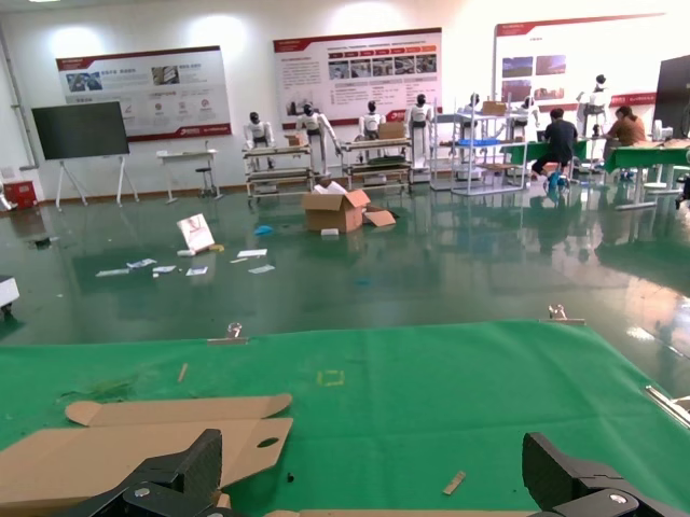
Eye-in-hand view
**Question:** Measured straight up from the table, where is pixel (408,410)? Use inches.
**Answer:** 0.0

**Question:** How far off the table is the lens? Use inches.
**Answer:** 13.5

